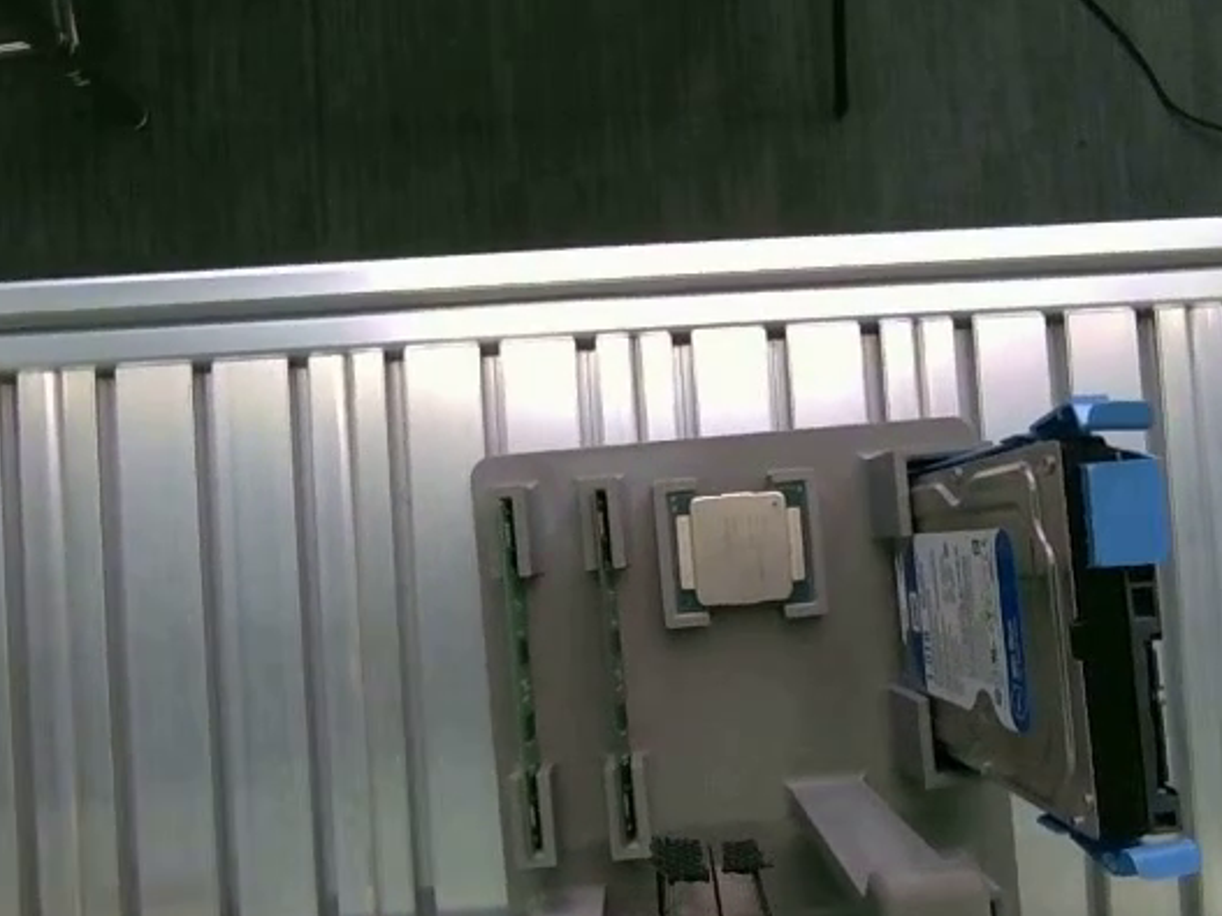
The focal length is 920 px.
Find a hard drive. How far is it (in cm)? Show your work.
Position in the image: (1033, 550)
Endpoints: (1028, 439), (1043, 808)
Span in pixels = sqrt((1043 - 1028)^2 + (808 - 439)^2) = 369 px
True span ≈ 10.2 cm
Depth = focal length * true span / span in pixels = 920 * 10.2 / 369 = 25.4 cm
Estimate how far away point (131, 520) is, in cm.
37.1
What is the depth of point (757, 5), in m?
1.263
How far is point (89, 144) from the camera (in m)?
1.217
